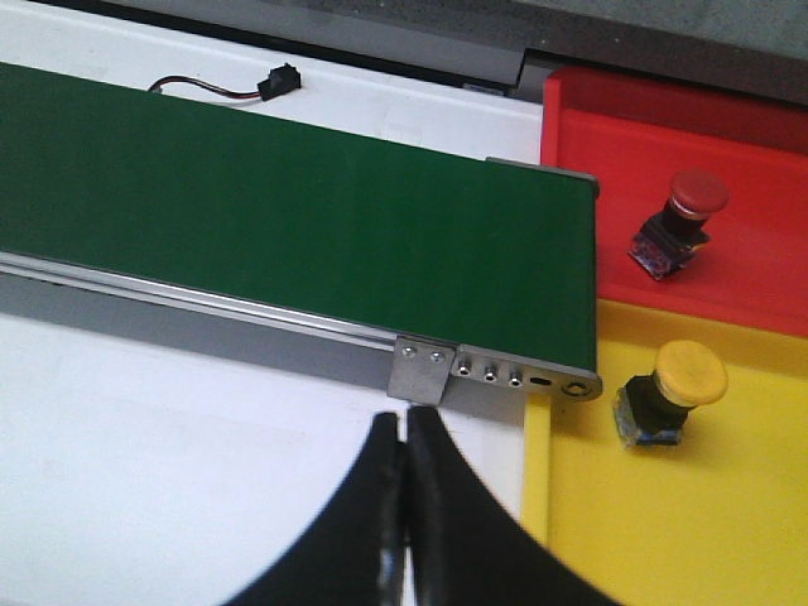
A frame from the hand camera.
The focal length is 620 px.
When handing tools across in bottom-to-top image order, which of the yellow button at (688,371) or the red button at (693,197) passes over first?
the yellow button
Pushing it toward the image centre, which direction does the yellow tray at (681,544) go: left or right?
left
